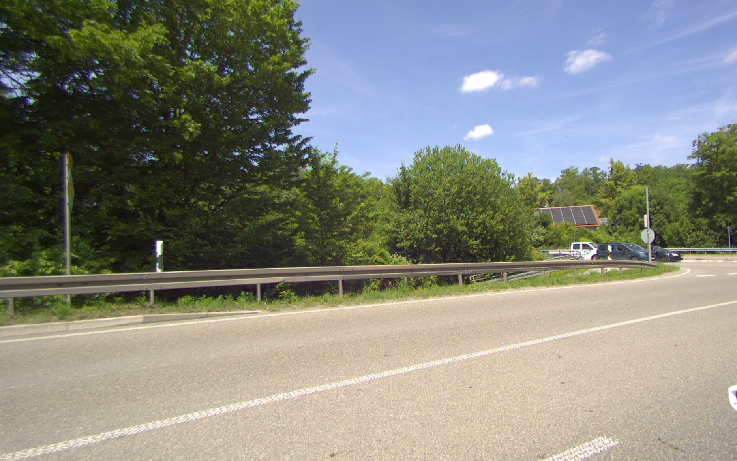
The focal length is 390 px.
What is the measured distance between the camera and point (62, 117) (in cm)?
871

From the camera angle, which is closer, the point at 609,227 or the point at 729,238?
the point at 729,238

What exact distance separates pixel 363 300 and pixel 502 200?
17.4 metres

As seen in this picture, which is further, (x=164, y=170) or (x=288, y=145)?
(x=288, y=145)

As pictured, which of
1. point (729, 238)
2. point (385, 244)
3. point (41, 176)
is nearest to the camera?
point (41, 176)

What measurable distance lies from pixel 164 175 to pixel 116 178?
100cm

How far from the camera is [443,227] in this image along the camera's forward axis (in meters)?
20.7

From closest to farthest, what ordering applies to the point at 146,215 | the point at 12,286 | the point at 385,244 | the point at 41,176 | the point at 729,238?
the point at 12,286
the point at 41,176
the point at 146,215
the point at 385,244
the point at 729,238

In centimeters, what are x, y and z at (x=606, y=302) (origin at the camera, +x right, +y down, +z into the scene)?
(542, 158, 879)

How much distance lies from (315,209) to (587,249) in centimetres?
3468

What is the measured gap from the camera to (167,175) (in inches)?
385

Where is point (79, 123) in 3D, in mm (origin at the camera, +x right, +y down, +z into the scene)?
(-6512, -2319, 8811)

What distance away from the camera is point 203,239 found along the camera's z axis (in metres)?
10.0

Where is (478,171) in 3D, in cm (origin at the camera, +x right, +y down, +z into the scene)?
(613, -316, 2163)

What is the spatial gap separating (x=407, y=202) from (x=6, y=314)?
65.9 feet

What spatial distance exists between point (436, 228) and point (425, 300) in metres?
12.7

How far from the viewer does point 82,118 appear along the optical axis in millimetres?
8662

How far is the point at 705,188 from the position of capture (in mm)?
46616

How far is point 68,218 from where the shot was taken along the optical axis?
8.42m

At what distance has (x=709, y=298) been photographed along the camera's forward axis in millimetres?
9705

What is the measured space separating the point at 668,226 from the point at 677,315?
50601 mm

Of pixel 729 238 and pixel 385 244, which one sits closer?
pixel 385 244

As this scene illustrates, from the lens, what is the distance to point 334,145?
13.1 metres
